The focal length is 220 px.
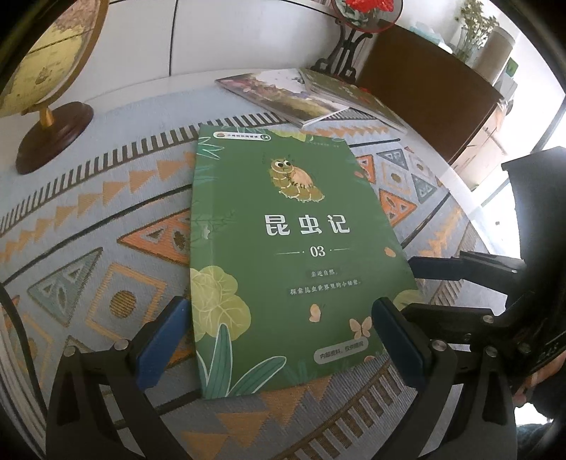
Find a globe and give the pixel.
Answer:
[46, 53]

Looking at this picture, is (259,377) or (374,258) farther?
(374,258)

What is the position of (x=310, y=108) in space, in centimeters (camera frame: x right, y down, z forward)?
(4.1, -17.8, 26.5)

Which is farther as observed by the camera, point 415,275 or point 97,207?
point 415,275

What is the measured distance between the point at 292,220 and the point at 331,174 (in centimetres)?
7.3

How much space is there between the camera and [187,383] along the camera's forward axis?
8.7cm

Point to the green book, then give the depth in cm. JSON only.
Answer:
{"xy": [283, 247], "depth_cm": 13.9}

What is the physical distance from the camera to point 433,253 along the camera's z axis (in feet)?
0.614

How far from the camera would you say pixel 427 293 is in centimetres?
15.8

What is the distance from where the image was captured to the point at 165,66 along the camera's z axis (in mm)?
247

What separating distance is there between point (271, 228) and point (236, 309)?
0.059m

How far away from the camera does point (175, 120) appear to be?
0.193 m

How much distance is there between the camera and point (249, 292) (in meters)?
0.119

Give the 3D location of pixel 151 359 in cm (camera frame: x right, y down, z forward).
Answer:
(-4.9, 4.7, 6.2)

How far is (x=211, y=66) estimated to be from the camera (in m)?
0.300

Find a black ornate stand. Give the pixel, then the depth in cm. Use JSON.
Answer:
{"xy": [339, 53], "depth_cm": 36.5}

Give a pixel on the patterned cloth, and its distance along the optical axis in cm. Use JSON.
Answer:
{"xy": [105, 219], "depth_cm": 11.9}

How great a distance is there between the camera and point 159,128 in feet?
0.594

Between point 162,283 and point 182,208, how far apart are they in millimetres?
55

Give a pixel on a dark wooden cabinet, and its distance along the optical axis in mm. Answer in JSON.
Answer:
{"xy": [424, 92], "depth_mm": 356}

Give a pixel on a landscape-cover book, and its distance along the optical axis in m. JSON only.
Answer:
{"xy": [283, 95], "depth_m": 0.271}

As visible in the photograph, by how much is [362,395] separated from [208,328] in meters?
0.104
